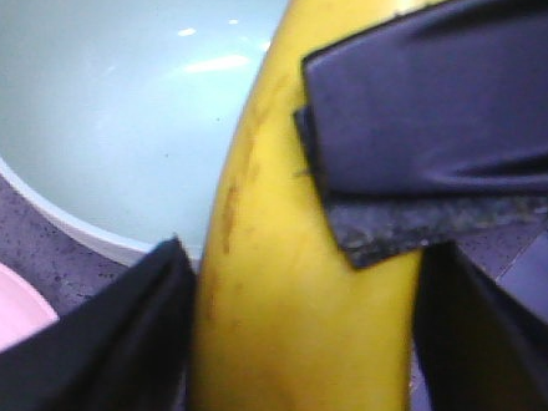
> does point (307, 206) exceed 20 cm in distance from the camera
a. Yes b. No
b. No
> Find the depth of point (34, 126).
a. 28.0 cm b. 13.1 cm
a. 28.0 cm
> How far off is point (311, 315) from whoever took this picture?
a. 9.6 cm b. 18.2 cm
a. 9.6 cm
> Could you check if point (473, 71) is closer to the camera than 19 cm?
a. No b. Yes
b. Yes
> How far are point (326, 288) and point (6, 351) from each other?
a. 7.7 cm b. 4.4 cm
b. 4.4 cm
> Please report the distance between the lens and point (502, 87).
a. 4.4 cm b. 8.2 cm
b. 8.2 cm
